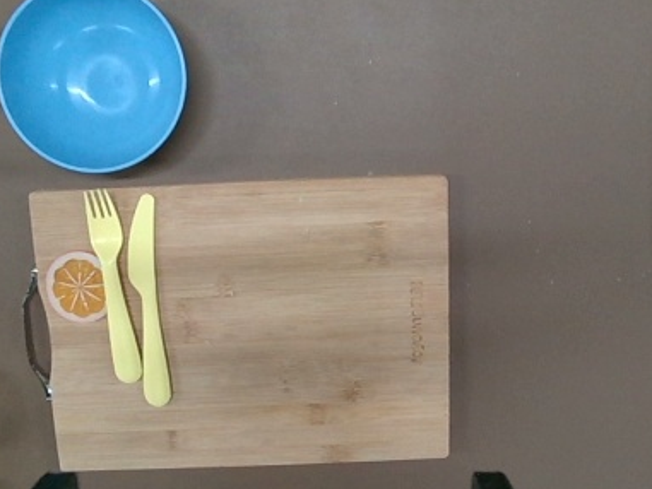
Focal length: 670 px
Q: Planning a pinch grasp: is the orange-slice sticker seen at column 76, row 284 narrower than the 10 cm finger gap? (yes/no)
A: yes
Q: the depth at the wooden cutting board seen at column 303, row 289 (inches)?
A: around 21.1 in
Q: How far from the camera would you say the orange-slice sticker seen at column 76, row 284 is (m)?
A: around 0.533 m
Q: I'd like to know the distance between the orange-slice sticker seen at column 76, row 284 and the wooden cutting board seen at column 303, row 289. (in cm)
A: around 18.3 cm
